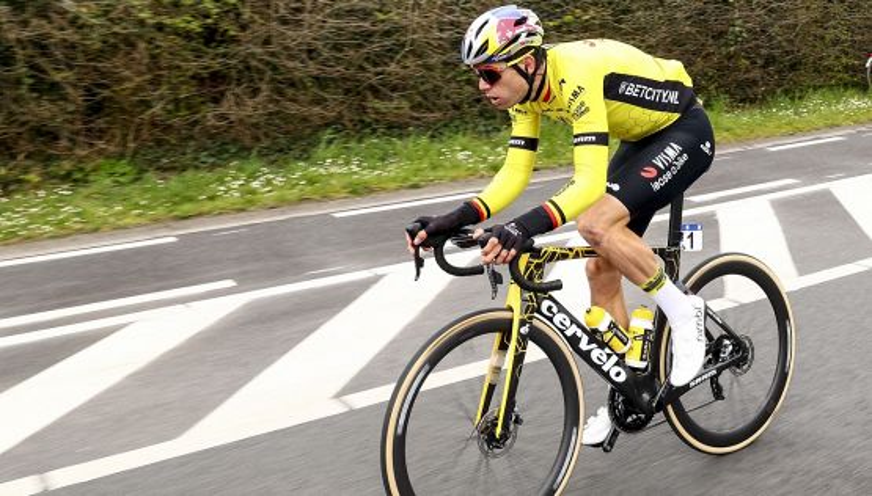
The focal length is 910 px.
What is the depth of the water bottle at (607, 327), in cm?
369.3
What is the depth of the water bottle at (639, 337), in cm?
381.4
